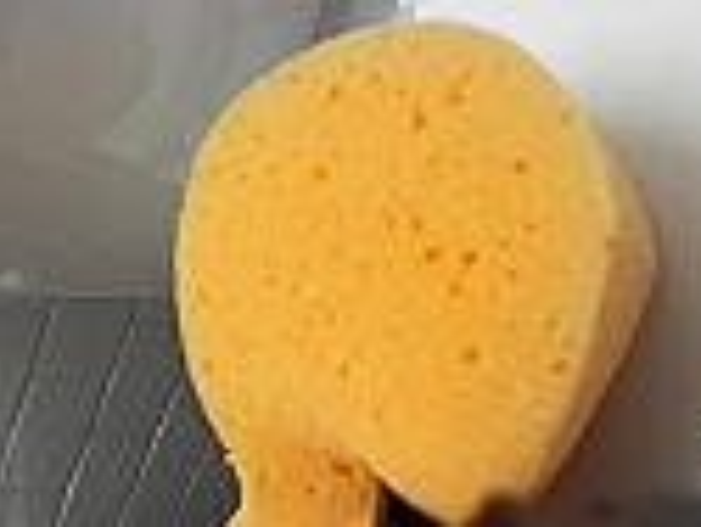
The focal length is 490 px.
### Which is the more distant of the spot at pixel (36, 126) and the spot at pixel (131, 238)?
the spot at pixel (131, 238)

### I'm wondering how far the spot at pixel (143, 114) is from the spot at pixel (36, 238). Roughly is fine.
roughly 10 cm

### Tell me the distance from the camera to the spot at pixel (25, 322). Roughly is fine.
roughly 47 cm

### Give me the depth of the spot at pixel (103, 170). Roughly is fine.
roughly 27 cm

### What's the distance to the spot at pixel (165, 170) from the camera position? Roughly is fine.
roughly 28 cm

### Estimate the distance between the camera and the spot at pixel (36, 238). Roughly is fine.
roughly 28 cm

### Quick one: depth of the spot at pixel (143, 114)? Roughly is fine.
roughly 26 cm

